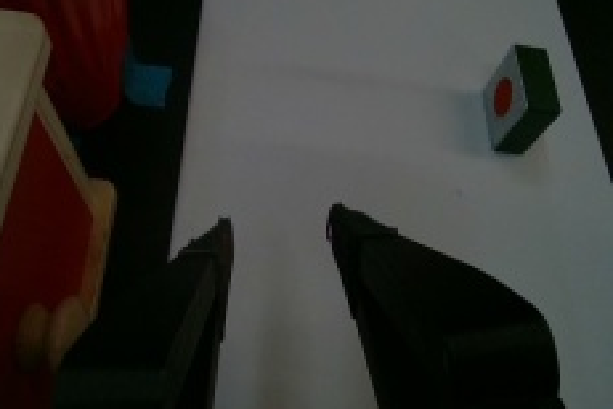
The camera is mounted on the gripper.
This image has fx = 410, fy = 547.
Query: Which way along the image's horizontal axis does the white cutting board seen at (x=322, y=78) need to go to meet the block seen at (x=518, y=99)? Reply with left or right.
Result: Right
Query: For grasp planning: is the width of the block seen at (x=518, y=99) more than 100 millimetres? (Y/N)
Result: N
